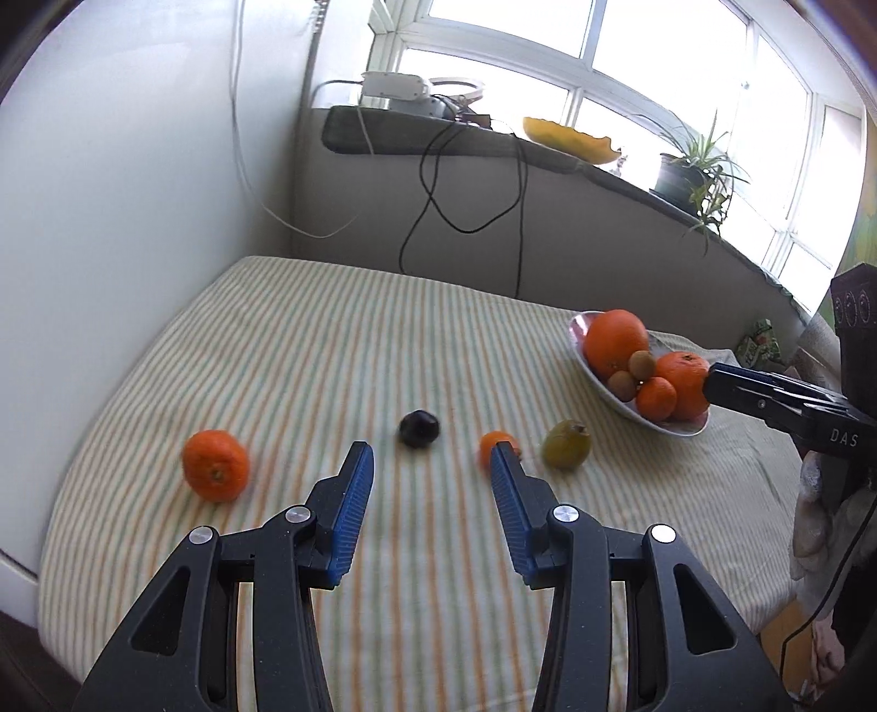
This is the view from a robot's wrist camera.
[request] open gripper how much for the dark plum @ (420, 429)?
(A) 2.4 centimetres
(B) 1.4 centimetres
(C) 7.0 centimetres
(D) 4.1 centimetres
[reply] (A) 2.4 centimetres
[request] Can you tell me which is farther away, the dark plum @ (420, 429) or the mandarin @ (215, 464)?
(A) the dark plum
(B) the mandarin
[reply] (A) the dark plum
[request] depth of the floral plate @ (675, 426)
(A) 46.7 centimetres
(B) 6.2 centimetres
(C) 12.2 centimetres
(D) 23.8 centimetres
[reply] (D) 23.8 centimetres
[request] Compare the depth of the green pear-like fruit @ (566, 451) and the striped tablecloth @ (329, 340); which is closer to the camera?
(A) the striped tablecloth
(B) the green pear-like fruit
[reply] (B) the green pear-like fruit
